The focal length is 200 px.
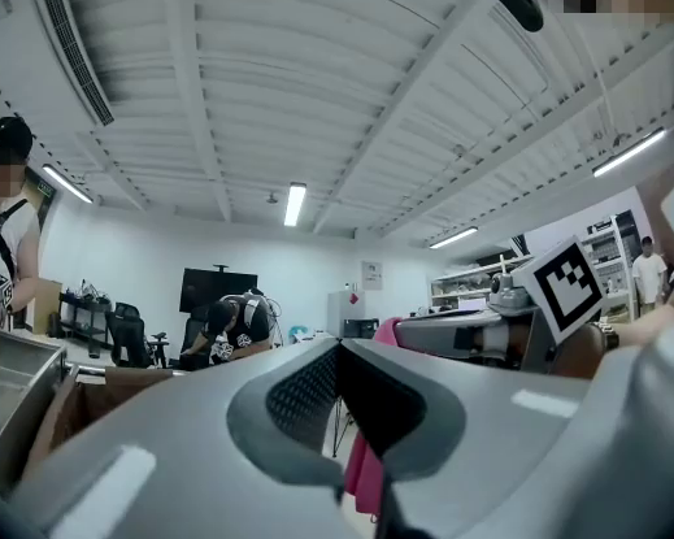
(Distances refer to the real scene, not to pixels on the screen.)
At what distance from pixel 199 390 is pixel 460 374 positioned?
9.9 cm

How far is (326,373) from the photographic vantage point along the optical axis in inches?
3.97

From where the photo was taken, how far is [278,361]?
0.286ft

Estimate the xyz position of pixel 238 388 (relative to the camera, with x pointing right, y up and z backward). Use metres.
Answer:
(-0.037, -0.047, -0.067)

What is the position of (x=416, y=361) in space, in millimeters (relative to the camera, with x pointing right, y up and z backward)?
(34, -41, -81)

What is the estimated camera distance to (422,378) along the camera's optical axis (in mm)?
69

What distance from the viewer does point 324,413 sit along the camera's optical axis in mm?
98

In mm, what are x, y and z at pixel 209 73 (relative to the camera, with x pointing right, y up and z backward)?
(-1145, 1666, -1017)

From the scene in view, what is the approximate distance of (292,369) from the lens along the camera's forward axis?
0.264 ft

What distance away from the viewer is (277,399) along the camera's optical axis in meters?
0.070

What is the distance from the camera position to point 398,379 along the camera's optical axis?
0.239 feet

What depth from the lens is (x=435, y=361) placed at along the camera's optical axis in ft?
0.251

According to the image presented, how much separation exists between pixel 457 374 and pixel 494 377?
0.015m

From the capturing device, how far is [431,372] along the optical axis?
71 mm
